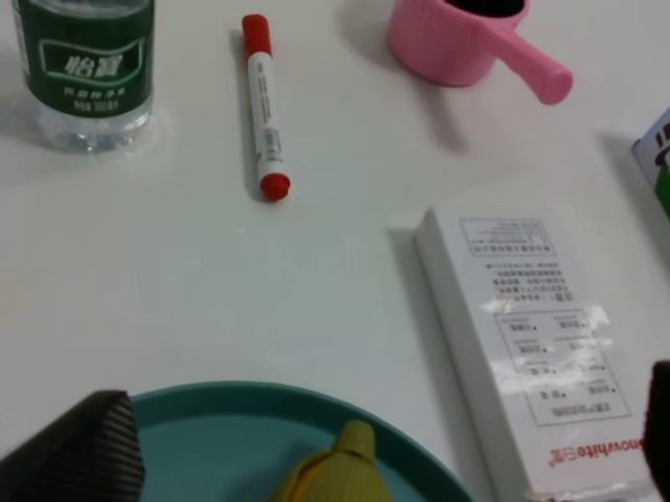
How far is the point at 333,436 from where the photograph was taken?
0.25 m

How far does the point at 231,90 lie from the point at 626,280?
25.7 cm

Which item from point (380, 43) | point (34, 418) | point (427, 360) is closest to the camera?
point (34, 418)

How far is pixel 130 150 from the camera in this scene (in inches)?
12.67

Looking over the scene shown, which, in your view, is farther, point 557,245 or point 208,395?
point 557,245

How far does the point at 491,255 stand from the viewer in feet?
1.02

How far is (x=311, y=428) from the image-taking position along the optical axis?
0.816ft

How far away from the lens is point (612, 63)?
555mm

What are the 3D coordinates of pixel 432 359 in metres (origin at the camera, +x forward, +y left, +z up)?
(0.296, -0.046, -0.052)

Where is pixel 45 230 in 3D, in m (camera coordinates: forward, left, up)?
(0.277, 0.124, 0.007)

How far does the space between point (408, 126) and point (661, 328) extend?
189mm

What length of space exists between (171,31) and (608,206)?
0.980 ft

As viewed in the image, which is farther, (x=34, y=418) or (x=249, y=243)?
(x=249, y=243)

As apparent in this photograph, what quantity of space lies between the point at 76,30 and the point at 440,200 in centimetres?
20.9

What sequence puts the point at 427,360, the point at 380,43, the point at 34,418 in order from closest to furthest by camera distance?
the point at 34,418
the point at 427,360
the point at 380,43

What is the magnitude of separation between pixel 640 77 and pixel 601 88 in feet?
0.21

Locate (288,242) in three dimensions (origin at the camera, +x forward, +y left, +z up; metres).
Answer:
(0.317, 0.023, 0.003)

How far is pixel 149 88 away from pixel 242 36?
0.12 meters

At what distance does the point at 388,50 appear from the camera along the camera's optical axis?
455 millimetres

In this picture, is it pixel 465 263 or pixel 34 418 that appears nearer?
pixel 34 418

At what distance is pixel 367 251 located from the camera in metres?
0.33

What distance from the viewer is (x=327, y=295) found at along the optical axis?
0.993 ft

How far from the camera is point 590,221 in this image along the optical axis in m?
0.40
